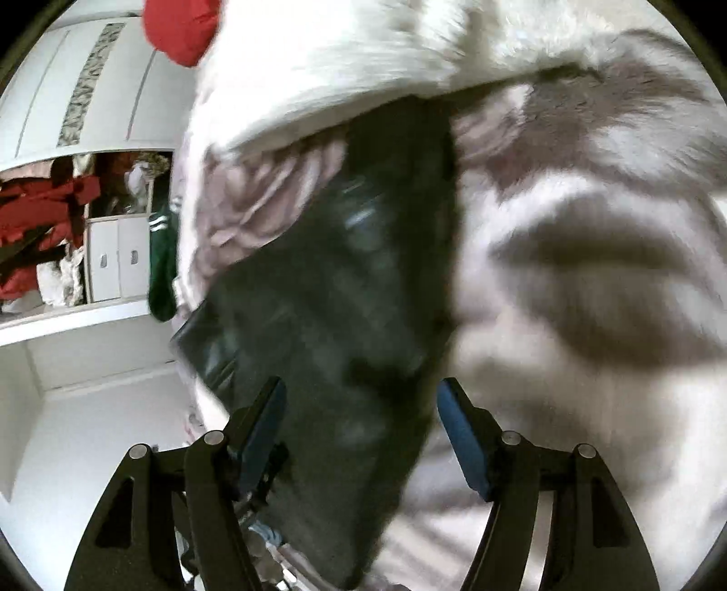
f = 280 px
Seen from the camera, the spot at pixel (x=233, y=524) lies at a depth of 45 millimeters.
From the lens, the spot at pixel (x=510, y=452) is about 64 millimeters away.
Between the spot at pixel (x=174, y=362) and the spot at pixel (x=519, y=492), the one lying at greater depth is the spot at pixel (x=174, y=362).
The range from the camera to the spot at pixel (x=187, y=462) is 61 millimeters.
